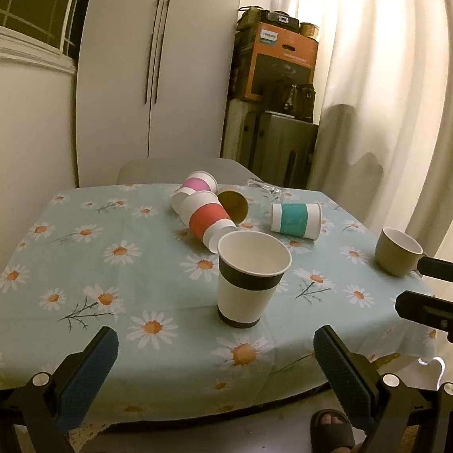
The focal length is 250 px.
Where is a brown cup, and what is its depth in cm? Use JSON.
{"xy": [234, 202], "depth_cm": 44.5}
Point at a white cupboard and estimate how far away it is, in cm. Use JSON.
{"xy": [153, 83], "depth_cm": 119.1}
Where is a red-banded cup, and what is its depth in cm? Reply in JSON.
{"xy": [208, 223], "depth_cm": 36.1}
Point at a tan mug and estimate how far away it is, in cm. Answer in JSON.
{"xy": [397, 251], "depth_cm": 36.2}
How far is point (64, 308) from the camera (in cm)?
25.5
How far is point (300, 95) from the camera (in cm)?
105.1
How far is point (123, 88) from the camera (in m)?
1.159
